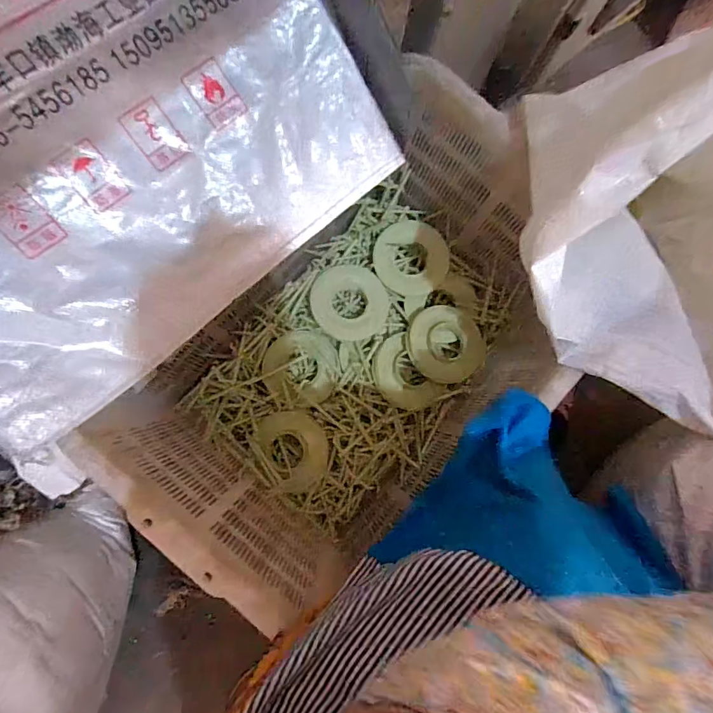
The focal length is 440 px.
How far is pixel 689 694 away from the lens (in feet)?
0.703

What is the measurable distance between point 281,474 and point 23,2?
641 millimetres

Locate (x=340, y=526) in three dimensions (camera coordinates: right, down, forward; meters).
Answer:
(-0.026, 0.278, 0.724)

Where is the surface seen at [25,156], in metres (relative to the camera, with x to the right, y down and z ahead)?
(-0.330, -0.200, 0.442)

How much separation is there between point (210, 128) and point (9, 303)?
0.281m

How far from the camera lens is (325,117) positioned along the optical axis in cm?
55.0

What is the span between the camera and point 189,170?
0.504m

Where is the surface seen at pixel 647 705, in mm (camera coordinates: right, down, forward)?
(141, 169, 215)

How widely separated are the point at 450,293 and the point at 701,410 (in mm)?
424

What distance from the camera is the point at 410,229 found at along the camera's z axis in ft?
2.550

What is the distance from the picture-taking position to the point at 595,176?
1.316 ft

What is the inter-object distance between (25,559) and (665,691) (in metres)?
0.687

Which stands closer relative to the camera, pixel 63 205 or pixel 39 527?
pixel 63 205

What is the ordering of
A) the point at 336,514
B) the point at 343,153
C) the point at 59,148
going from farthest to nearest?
1. the point at 336,514
2. the point at 343,153
3. the point at 59,148

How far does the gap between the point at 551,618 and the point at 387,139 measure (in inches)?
21.65

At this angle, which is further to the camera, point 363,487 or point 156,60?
point 363,487

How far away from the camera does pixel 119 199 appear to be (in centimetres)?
48.3

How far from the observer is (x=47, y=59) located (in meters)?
0.428

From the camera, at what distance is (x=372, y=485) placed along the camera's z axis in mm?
736

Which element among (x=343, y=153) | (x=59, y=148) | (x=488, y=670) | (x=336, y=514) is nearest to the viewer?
(x=488, y=670)

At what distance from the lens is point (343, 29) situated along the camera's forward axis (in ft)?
1.733

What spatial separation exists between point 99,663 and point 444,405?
0.596 metres

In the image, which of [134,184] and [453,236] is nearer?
[134,184]
